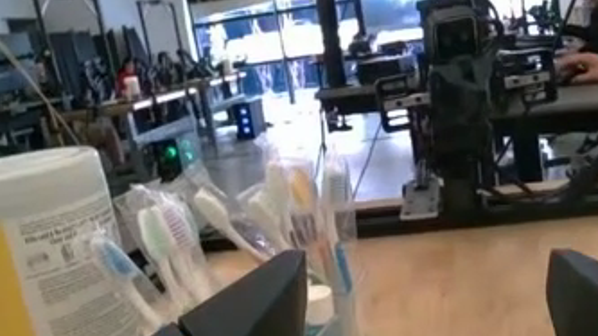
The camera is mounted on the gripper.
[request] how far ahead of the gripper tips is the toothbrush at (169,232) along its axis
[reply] 0.210 meters.
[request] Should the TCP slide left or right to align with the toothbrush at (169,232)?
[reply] Left.
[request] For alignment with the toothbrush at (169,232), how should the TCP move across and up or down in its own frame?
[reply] 0.129 meters to the left, then 0.097 meters down.
